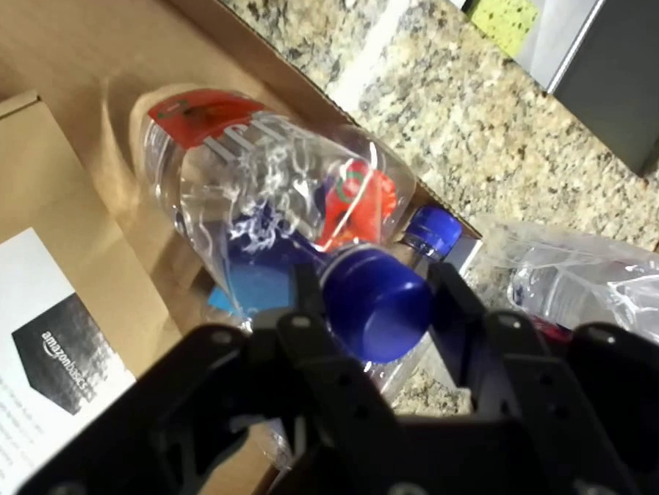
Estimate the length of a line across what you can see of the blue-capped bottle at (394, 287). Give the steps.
True size ≈ 3.1 cm
Edge pixels: (342, 250), (430, 313)
Size in the image = √((430 − 342)² + (313 − 250)²) = 108 px
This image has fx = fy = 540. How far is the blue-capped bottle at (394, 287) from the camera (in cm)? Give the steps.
Distance from the camera = focal length × true size ÷ size in the image = 540 × 3.1 ÷ 108 = 15.5 cm
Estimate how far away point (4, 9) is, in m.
0.254
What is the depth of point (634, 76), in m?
0.427
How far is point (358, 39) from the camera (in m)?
0.325
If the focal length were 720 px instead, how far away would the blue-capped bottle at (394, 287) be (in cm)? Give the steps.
Distance from the camera = focal length × true size ÷ size in the image = 720 × 3.1 ÷ 108 = 20.7 cm
